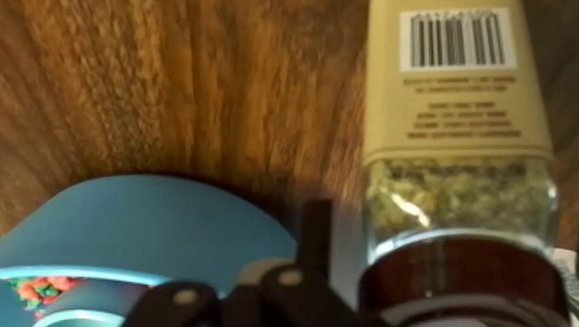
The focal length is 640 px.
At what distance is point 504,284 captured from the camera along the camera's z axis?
12.9 cm

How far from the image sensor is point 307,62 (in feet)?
0.709

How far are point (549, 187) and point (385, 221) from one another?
3.9 centimetres

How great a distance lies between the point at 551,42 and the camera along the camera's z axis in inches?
7.78

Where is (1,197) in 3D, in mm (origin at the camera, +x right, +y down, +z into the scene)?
(-130, 16, 302)

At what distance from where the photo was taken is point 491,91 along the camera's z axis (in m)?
0.155

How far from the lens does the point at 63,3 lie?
20.9cm

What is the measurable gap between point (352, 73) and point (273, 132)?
44 millimetres

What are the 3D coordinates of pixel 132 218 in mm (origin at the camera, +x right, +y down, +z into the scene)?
(-56, 20, 235)

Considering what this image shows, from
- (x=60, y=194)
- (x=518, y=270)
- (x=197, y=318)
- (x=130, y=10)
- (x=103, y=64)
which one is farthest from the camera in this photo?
(x=60, y=194)

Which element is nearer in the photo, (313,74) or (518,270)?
(518,270)

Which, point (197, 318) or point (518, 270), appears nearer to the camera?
point (197, 318)

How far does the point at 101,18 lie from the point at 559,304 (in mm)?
161

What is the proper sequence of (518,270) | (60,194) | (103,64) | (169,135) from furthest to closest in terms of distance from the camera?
(60,194), (169,135), (103,64), (518,270)

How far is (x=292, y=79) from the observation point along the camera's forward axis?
0.731ft

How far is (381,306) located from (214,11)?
112 mm

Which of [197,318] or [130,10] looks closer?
[197,318]

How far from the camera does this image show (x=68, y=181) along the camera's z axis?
286mm

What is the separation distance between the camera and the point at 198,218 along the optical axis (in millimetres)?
244

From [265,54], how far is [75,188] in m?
0.108

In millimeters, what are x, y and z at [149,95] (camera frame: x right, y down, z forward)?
(-50, -25, 237)

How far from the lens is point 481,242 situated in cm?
13.5

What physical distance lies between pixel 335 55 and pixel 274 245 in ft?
0.286
